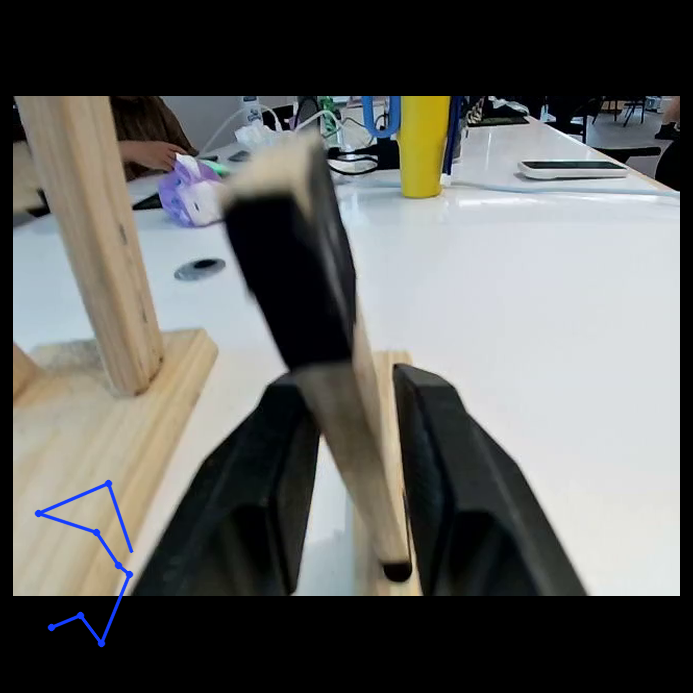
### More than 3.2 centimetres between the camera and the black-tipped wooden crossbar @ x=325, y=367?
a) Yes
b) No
a

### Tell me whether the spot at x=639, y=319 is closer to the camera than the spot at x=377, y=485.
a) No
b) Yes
a

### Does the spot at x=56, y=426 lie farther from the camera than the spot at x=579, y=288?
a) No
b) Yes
a

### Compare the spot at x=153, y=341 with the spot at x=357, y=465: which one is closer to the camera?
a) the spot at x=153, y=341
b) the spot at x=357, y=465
b

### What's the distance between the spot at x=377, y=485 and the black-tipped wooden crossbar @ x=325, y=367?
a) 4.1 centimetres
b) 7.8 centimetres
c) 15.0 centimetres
a

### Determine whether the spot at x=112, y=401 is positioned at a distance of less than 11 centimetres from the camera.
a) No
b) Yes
a

